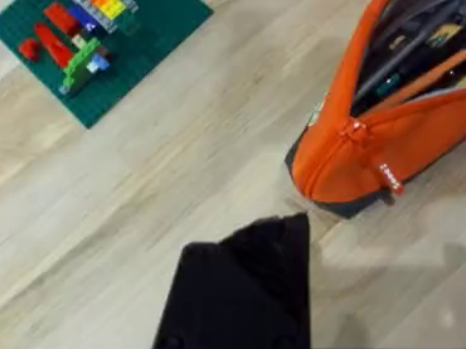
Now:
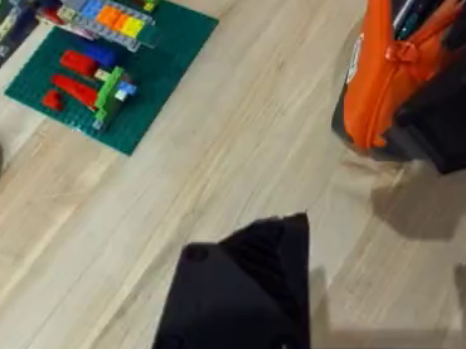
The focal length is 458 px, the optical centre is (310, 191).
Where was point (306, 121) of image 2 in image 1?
[265, 146]
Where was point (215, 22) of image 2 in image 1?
[210, 12]
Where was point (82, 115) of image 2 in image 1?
[53, 74]
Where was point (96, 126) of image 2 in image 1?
[62, 91]
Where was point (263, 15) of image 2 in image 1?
[259, 19]
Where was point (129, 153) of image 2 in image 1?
[88, 125]
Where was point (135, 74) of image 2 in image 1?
[113, 48]
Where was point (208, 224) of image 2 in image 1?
[142, 220]
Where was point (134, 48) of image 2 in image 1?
[109, 29]
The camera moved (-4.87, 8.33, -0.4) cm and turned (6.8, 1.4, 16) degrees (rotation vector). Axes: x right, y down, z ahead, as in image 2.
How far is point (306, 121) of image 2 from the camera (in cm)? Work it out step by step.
In image 1: (265, 146)
Lens distortion: small
Corrected for the turn = (265, 146) rotated by (-6.8, -1.4, -16) degrees = (251, 215)
Shift in y = 215 - 121 = 94 px
Pixels from centre = 215 - 191 = 24 px
Depth = (focal length * move down - pixels from centre * move ahead) / shift = (458 * 8.33 - 24 * (-0.4)) / 94 = (3815.14 - (-9.6)) / 94 = 3824.74 / 94 = 40.7 cm
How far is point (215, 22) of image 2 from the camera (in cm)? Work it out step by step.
In image 1: (210, 12)
Lens distortion: small
Corrected for the turn = (210, 12) rotated by (-6.8, -1.4, -16) degrees = (165, 105)
Shift in y = 105 - 22 = 83 px
Pixels from centre = 105 - 191 = -86 px
Depth = (focal length * move down - pixels from centre * move ahead) / shift = (458 * 8.33 - (-86) * (-0.4)) / 83 = (3815.14 - 34.4) / 83 = 3780.74 / 83 = 45.6 cm
